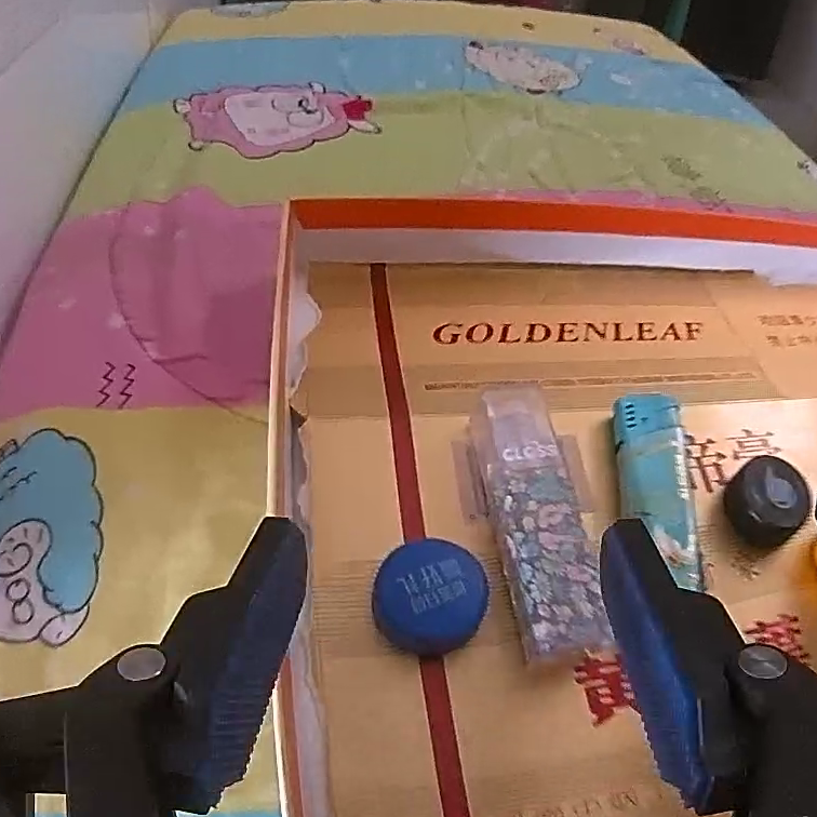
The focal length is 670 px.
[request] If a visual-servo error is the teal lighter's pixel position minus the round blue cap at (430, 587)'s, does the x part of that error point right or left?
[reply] Right
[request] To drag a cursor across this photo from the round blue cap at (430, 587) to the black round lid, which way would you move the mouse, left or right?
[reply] Right
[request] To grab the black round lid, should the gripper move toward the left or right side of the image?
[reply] Right
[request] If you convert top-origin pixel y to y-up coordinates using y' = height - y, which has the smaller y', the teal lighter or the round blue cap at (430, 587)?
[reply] The round blue cap
